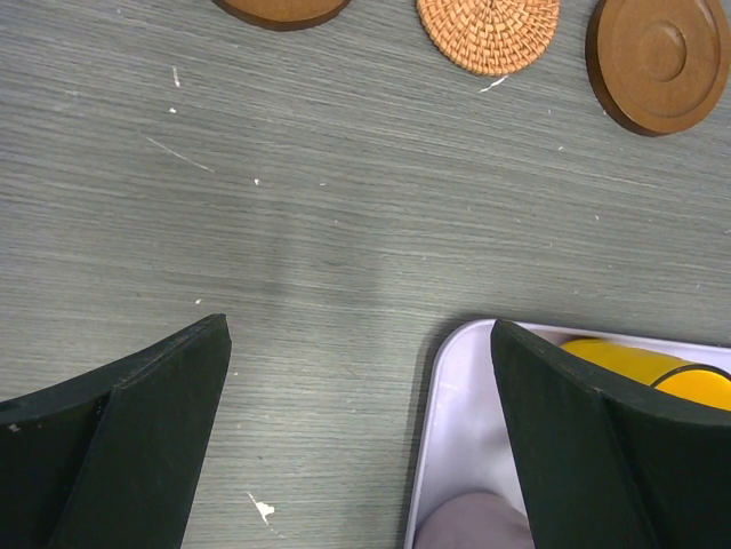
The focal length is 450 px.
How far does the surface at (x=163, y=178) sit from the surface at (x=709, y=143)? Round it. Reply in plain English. I'd say 37 centimeters.
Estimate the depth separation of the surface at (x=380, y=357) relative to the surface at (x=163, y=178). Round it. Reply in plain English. Something like 4 centimeters.
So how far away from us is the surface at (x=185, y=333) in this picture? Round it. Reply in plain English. That's 12 centimeters.
